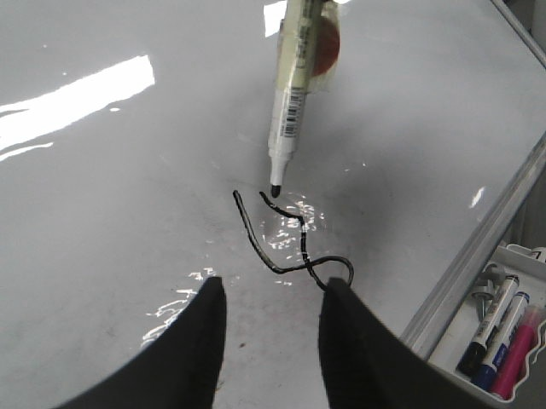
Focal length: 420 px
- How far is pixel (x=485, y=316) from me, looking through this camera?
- 46.2 cm
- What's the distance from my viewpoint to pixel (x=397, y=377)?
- 7.1 cm
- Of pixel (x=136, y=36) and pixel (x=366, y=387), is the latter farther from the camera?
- no
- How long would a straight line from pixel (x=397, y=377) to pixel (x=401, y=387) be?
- 0.3 cm
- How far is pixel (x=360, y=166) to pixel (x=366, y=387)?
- 22.0 cm
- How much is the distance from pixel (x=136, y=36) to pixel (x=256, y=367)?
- 19.1 cm
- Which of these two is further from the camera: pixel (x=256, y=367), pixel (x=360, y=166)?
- pixel (x=360, y=166)
